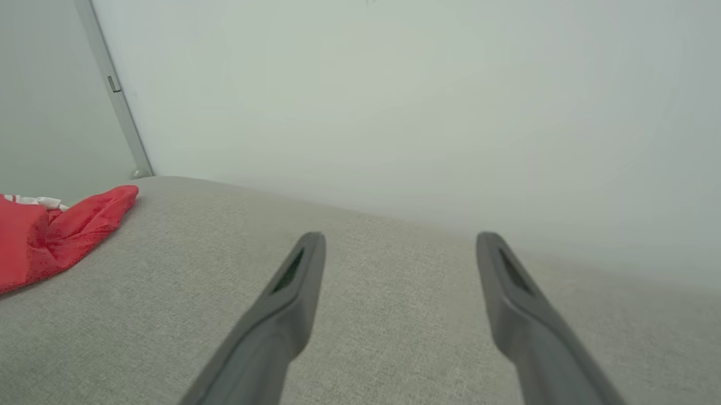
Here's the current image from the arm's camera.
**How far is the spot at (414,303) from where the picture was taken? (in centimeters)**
Around 32.5 cm.

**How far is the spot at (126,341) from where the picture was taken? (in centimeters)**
Around 30.8 cm.

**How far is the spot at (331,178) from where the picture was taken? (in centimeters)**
Around 71.1 cm.

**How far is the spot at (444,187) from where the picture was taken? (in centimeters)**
Around 59.9 cm.

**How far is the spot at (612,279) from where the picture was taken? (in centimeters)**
Around 35.0 cm.

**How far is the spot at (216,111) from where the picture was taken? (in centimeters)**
Around 79.2 cm.

